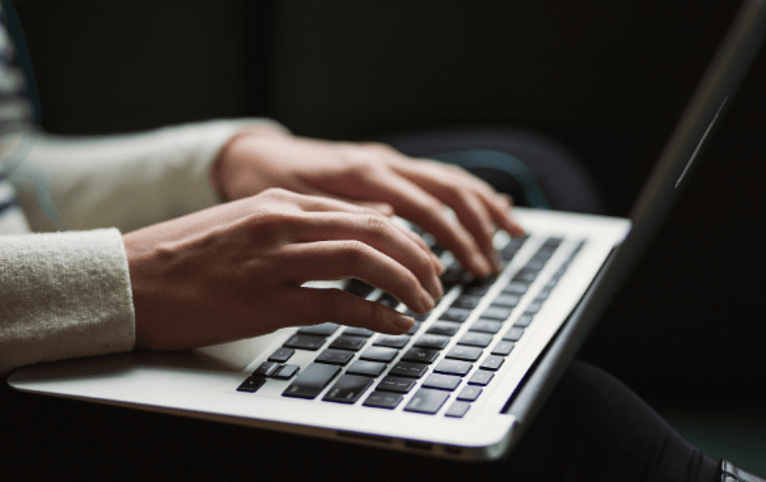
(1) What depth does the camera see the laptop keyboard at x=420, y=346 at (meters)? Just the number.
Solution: 0.488
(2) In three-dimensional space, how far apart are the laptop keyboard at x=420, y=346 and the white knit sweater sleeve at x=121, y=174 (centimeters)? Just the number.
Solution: 32.9
